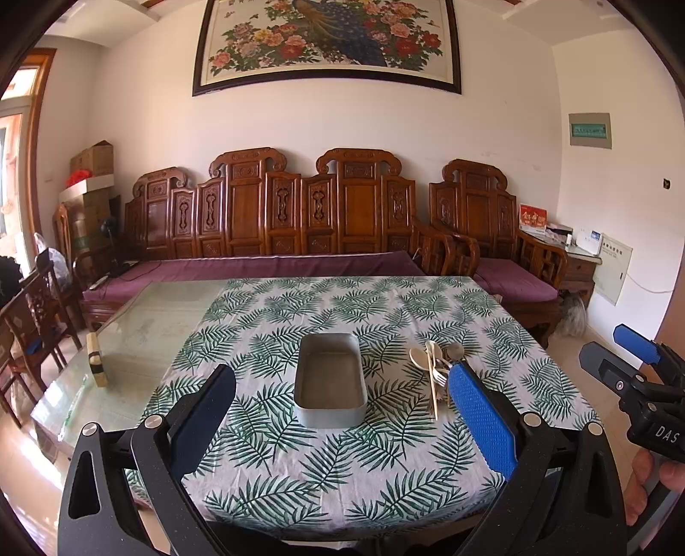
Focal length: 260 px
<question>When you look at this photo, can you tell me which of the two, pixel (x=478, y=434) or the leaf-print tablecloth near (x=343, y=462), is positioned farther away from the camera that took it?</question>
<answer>The leaf-print tablecloth near (x=343, y=462).</answer>
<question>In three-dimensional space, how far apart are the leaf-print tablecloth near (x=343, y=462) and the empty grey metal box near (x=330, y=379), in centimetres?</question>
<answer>~18.9 centimetres.</answer>
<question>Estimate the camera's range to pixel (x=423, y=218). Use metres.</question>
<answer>~1.599 metres.</answer>
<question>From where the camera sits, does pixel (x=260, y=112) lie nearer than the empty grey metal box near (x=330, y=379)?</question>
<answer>No.</answer>
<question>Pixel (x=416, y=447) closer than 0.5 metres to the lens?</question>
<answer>Yes.</answer>
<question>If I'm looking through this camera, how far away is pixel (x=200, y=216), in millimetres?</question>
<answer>~1476 millimetres.</answer>
